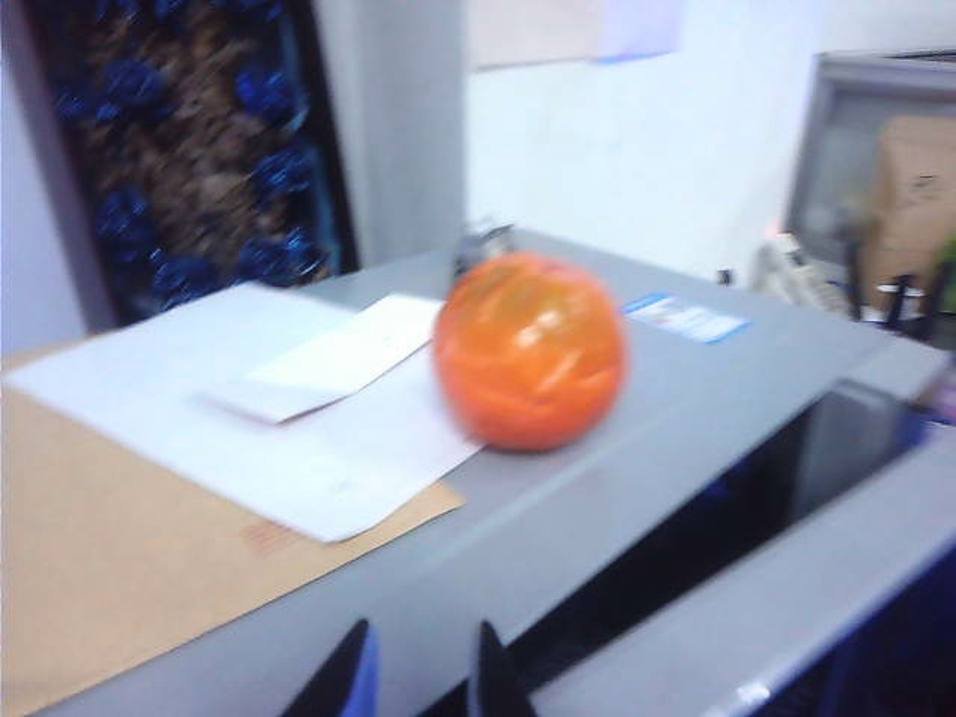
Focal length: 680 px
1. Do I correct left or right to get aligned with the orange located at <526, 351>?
Right
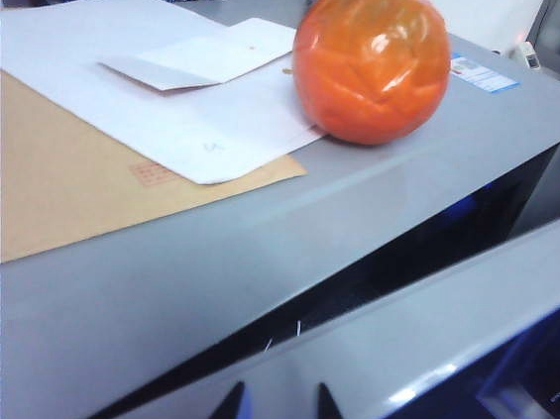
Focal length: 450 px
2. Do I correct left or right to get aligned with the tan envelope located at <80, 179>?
Left
